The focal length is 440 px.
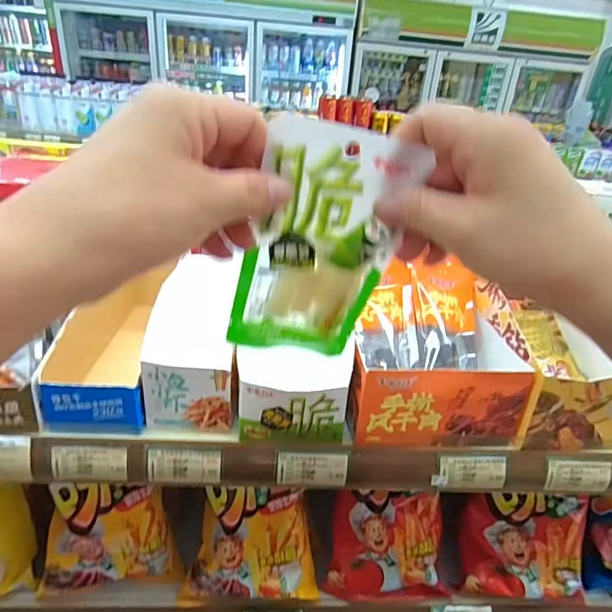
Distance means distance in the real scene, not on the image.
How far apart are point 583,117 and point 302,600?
2.44m

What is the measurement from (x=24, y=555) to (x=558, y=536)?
22.43 inches

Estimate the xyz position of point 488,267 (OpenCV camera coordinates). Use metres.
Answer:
(0.083, -0.017, 0.200)

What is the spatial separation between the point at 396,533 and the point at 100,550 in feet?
0.99

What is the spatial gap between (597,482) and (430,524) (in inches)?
7.13

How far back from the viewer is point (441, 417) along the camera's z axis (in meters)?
0.37

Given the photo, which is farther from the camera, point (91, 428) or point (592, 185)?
point (592, 185)

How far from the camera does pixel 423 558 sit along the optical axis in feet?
1.56

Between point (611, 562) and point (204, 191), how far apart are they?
0.61m

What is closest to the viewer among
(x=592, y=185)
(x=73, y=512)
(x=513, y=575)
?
(x=73, y=512)

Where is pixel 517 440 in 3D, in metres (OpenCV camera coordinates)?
(0.184, 0.117, 0.383)

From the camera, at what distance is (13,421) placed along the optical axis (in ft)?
1.16

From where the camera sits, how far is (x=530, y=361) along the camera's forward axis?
0.36m

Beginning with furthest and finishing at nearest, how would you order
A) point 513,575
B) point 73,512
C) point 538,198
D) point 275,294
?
point 513,575
point 73,512
point 275,294
point 538,198

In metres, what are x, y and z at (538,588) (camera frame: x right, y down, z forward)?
(0.251, 0.306, 0.478)

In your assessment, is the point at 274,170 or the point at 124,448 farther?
the point at 124,448

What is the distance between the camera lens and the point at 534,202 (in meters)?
0.18

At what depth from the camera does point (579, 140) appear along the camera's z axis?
2.12 m

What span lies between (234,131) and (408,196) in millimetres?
91

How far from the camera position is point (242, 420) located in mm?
364

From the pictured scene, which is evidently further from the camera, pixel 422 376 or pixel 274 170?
pixel 422 376

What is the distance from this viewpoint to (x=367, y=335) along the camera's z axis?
424 millimetres

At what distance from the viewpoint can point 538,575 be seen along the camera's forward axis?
0.48 meters
